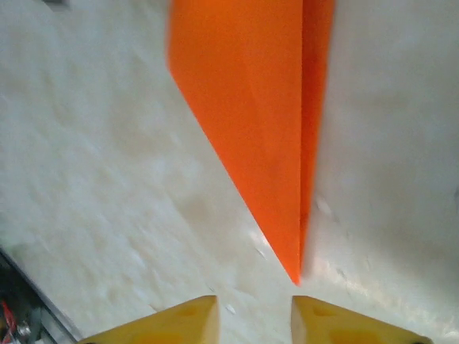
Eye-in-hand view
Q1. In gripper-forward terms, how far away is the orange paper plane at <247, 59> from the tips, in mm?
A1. In the gripper's forward direction, the gap from the tips to the orange paper plane at <247, 59> measures 91 mm.

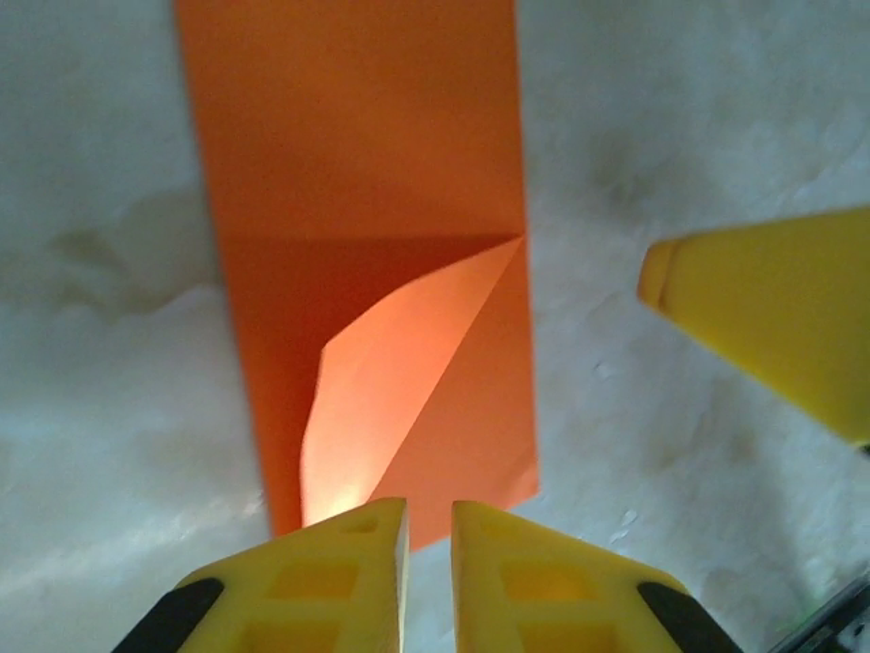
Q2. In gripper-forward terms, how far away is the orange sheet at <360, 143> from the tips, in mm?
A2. In the gripper's forward direction, the gap from the tips to the orange sheet at <360, 143> measures 82 mm.

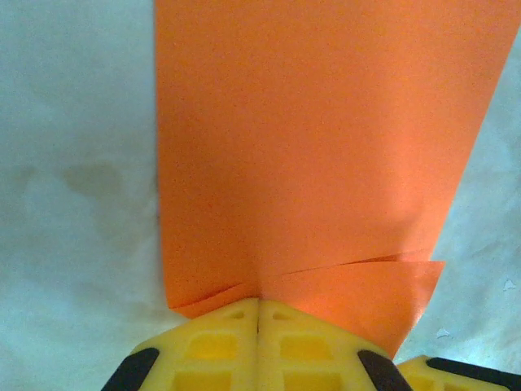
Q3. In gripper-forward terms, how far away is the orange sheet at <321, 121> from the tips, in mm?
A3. In the gripper's forward direction, the gap from the tips to the orange sheet at <321, 121> measures 11 mm.

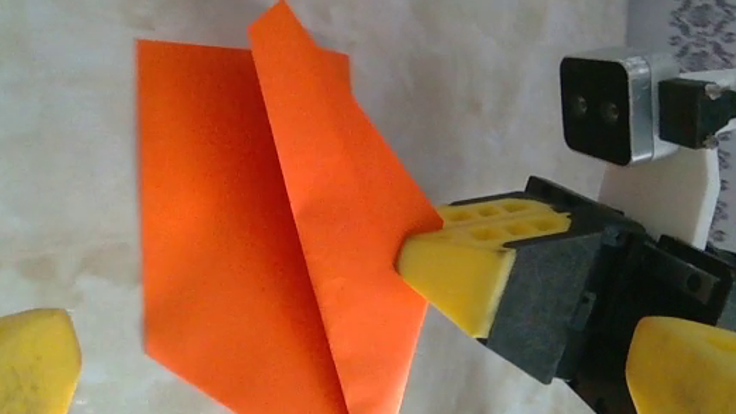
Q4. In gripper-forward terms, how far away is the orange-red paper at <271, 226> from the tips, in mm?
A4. In the gripper's forward direction, the gap from the tips to the orange-red paper at <271, 226> measures 105 mm.

